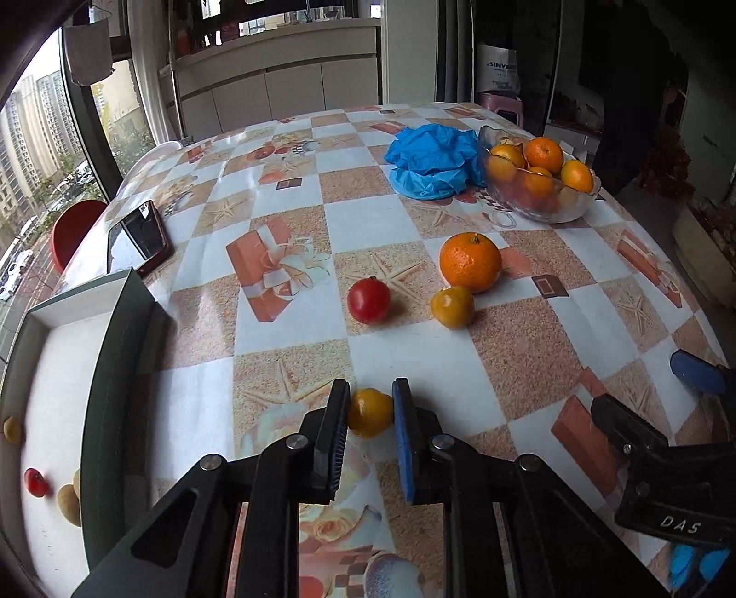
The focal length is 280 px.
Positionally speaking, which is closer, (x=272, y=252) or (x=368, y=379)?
(x=368, y=379)

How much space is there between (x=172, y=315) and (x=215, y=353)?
0.182 feet

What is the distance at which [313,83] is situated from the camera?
106.1 centimetres

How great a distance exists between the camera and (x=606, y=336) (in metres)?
0.139

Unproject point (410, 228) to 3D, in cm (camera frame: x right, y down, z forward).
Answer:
(2.9, -6.3, 20.1)

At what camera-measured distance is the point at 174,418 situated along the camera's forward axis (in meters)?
0.119

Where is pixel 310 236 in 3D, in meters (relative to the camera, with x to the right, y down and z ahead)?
(-0.044, -0.057, 0.198)

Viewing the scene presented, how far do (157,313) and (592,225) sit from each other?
390mm

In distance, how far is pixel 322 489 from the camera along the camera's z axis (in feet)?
0.200

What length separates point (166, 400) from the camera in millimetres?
124

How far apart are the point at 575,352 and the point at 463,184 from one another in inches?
6.55

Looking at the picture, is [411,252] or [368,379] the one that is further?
[411,252]

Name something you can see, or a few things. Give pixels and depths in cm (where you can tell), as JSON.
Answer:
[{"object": "phone", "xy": [138, 239], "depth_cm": 20.9}, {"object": "small yellow-orange fruit", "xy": [369, 413], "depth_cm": 10.4}, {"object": "red tomato", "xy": [368, 300], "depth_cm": 13.9}, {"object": "large orange", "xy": [470, 262], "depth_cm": 14.3}, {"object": "white floor", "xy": [69, 359]}]

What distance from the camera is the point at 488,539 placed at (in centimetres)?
4.0

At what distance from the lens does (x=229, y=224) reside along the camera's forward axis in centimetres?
21.6

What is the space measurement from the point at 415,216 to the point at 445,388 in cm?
13.8

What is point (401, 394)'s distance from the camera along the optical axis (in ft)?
0.346

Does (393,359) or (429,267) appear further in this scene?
(429,267)
